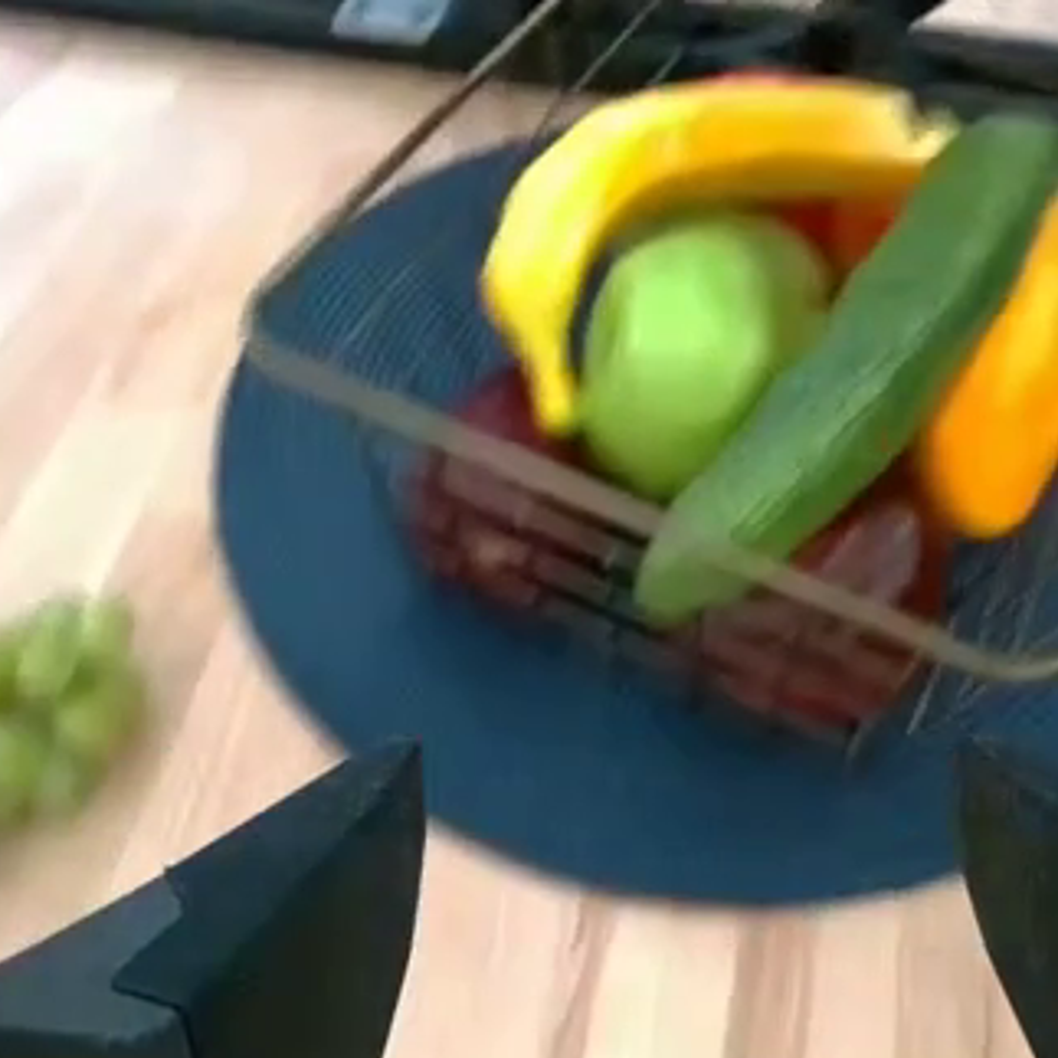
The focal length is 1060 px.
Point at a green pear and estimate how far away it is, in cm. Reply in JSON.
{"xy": [715, 289], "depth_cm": 28.8}
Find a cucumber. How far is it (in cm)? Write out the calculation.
Pixel: (830, 427)
Opposite edges: (677, 623), (1053, 127)
Size in pixels = sqrt((1053 - 677)^2 + (623 - 127)^2) = 622 px
Real size: about 16.4 cm
Distance = focal length * real size / size in pixels = 1060 * 16.4 / 622 = 27.9 cm
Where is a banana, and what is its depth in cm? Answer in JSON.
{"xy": [686, 145], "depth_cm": 33.1}
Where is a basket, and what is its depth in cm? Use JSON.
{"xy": [836, 660], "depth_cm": 29.8}
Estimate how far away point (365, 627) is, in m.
0.360
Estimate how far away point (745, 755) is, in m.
0.338
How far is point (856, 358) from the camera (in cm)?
26.8
